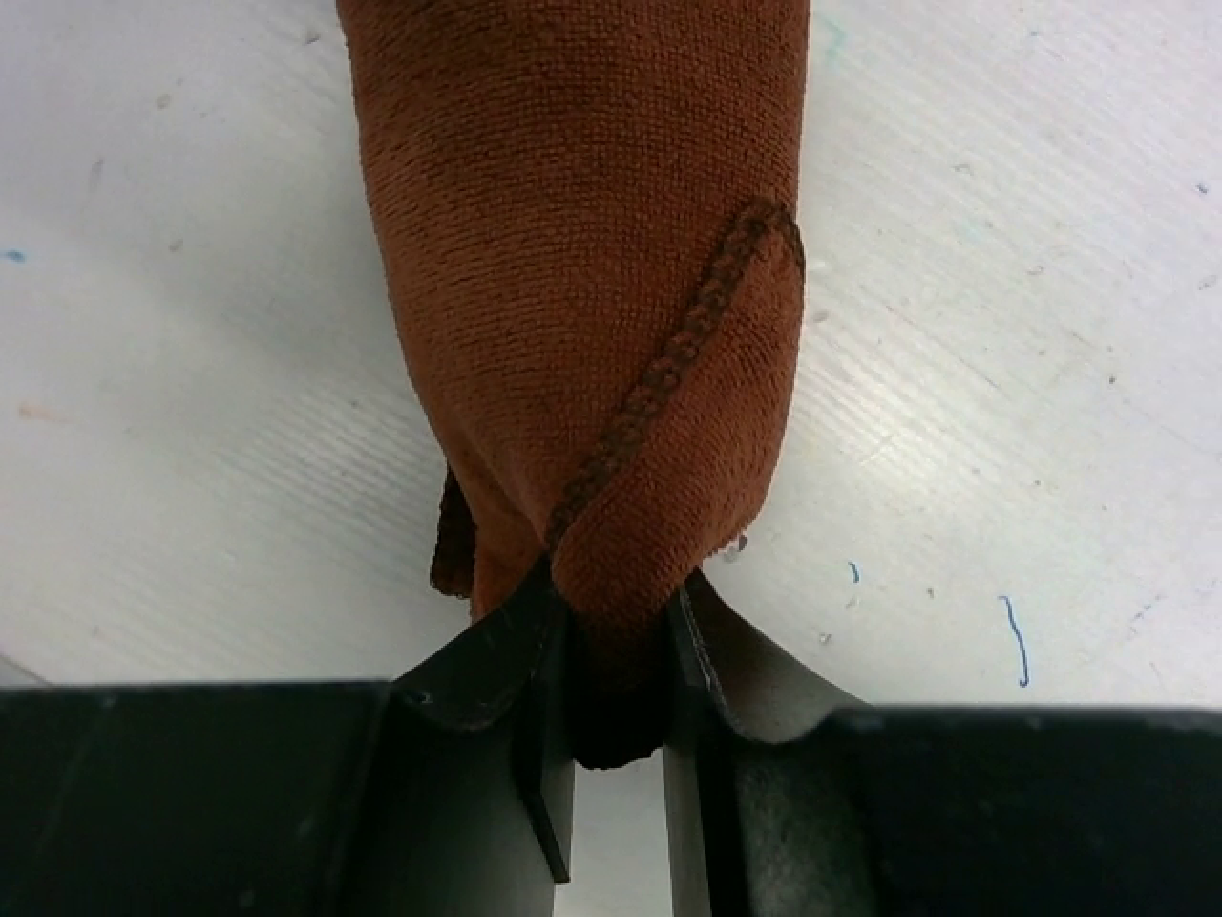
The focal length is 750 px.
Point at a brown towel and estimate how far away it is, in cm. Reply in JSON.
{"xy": [579, 163], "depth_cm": 11.2}
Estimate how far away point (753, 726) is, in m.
0.065
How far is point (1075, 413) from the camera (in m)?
0.179
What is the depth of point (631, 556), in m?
0.108
